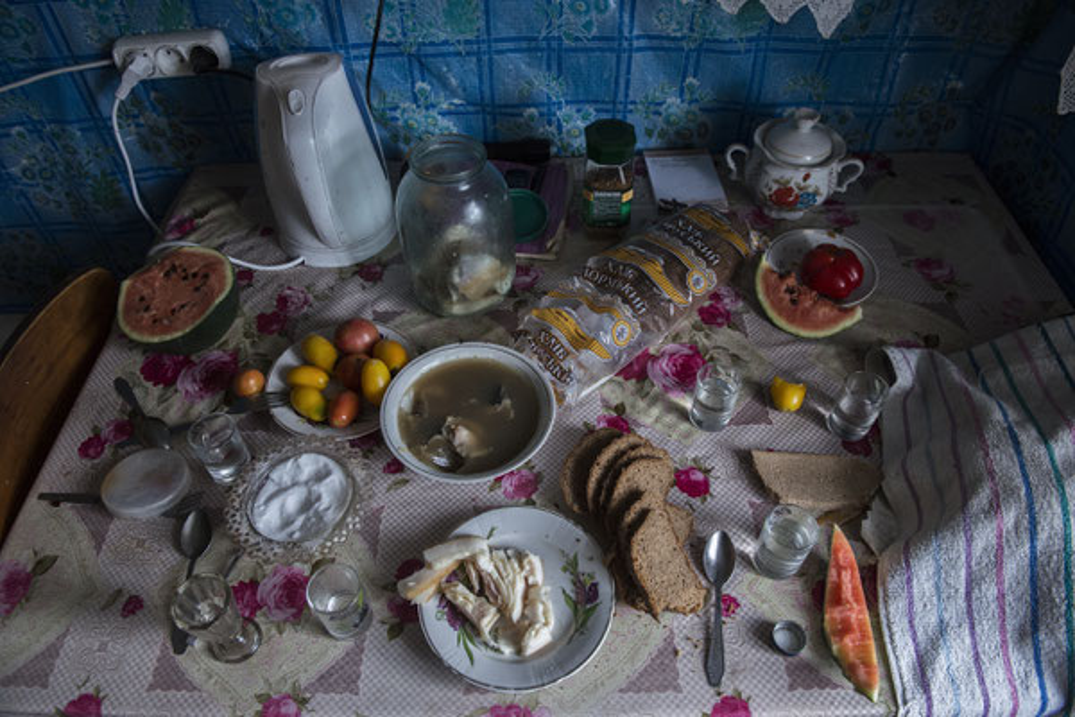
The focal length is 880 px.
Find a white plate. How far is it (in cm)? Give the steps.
Location: (558, 581)
Edges: (484, 687), (576, 526)
Size in pixels = sqrt((576 - 484)^2 + (687 - 526)^2) = 185 px
Physical size: about 16.8 cm
Depth = focal length * physical size / size in pixels = 880 * 16.8 / 185 = 79.9 cm
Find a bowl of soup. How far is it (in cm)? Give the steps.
Location: (468, 413)
Edges: (380, 425), (554, 398)
Size in pixels = sqrt((554 - 380)^2 + (425 - 398)^2) = 176 px
Physical size: about 18.9 cm
Depth = focal length * physical size / size in pixels = 880 * 18.9 / 176 = 94.5 cm
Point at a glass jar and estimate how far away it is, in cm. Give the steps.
Location: (455, 226)
Edges: (443, 135), (466, 312)
Size in pixels = sqrt((466 - 443)^2 + (312 - 135)^2) = 178 px
Physical size: about 20.8 cm
Depth = focal length * physical size / size in pixels = 880 * 20.8 / 178 = 102.8 cm
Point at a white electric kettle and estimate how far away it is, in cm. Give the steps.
Location: (321, 164)
Edges: (289, 56), (348, 264)
Size in pixels = sqrt((348 - 289)^2 + (264 - 56)^2) = 216 px
Physical size: about 25.8 cm
Depth = focal length * physical size / size in pixels = 880 * 25.8 / 216 = 105.1 cm
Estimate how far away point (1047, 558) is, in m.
0.774
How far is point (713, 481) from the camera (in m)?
0.915
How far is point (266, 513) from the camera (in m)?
0.871
